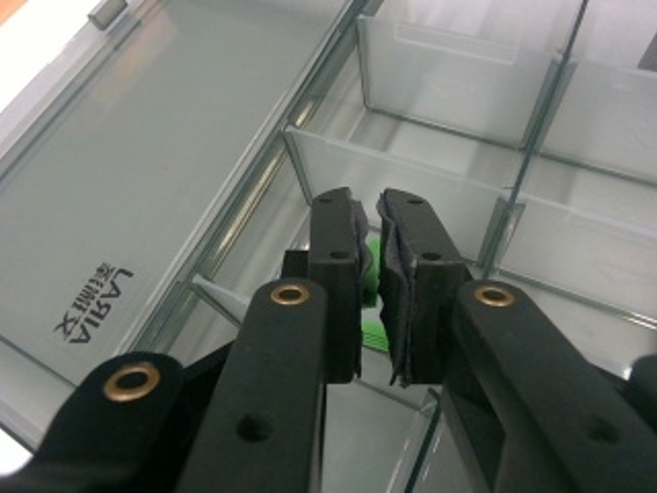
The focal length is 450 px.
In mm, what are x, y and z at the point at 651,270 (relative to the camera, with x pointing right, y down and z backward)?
(78, 6, -105)

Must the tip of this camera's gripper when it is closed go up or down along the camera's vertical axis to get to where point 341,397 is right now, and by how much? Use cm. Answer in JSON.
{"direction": "down", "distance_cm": 3.7}

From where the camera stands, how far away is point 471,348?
0.223 feet

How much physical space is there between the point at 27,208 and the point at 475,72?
17.6 cm

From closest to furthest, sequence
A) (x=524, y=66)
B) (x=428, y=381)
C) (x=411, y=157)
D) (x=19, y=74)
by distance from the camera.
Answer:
(x=428, y=381) < (x=524, y=66) < (x=411, y=157) < (x=19, y=74)

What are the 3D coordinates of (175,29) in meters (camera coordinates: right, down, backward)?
(-0.075, -0.106, -0.216)

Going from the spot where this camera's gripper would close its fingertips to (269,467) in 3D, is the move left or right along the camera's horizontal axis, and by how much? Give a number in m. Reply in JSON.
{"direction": "left", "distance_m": 0.018}

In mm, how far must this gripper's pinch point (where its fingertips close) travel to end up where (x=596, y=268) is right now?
58

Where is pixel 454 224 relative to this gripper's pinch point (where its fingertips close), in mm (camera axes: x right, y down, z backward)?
(24, -12, -13)

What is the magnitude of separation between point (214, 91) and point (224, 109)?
0.042 ft

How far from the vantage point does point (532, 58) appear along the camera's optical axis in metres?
0.125

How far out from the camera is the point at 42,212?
0.176 meters

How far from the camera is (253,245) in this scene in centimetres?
15.4

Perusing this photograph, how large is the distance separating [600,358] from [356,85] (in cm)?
12.8

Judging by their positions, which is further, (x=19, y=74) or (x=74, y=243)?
(x=19, y=74)

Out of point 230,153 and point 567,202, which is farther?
point 230,153

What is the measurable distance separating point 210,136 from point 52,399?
109mm

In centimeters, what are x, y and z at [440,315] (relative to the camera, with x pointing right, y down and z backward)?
(2.1, 1.3, -8.3)

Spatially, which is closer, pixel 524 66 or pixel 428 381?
pixel 428 381

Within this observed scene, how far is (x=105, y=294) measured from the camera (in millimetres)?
136

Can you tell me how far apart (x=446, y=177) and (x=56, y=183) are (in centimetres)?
15.8

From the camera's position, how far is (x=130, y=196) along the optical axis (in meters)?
0.173

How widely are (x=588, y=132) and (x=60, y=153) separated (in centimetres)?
20.3

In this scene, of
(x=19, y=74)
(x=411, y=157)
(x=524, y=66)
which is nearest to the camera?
(x=524, y=66)

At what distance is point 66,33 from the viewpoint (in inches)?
8.99

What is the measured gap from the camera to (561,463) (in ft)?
0.149

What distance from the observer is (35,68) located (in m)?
0.219
